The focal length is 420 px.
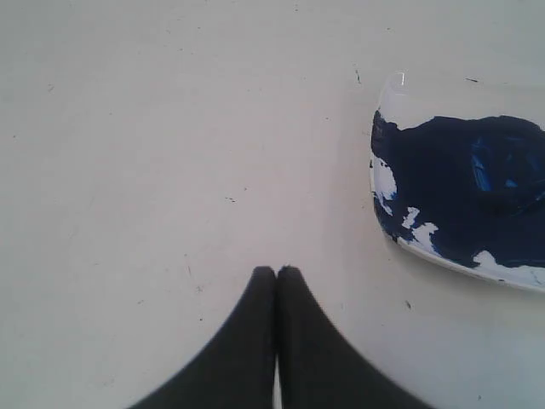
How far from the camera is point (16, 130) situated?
38.0 centimetres

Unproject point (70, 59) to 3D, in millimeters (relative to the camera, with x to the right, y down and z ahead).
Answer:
(-224, -141, 472)

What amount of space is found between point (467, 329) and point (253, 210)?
6.10 inches

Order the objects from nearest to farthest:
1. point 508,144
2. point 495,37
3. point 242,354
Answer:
point 242,354
point 508,144
point 495,37

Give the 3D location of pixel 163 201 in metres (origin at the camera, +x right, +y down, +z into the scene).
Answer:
(-0.080, 0.012, 0.315)

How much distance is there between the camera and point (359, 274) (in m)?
0.27

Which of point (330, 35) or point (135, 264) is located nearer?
point (135, 264)

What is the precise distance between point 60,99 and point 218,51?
17.6cm

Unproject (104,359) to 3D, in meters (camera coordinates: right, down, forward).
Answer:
(-0.091, 0.094, 0.230)

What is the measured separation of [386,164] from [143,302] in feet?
0.67

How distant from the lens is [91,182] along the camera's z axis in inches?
12.97

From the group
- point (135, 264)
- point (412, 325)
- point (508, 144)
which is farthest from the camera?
point (508, 144)

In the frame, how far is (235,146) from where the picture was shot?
361 millimetres

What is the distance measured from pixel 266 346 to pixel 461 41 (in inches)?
20.34

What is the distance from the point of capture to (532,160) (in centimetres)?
34.3

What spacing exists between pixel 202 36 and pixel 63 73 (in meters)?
0.16

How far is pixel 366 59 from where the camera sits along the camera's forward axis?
0.47 metres

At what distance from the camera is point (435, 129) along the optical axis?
368 mm

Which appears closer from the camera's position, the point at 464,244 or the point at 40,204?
the point at 464,244

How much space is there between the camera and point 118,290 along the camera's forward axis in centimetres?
26.0

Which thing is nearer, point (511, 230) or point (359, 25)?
point (511, 230)

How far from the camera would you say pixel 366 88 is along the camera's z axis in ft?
1.41

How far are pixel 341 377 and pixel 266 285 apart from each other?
0.122 ft
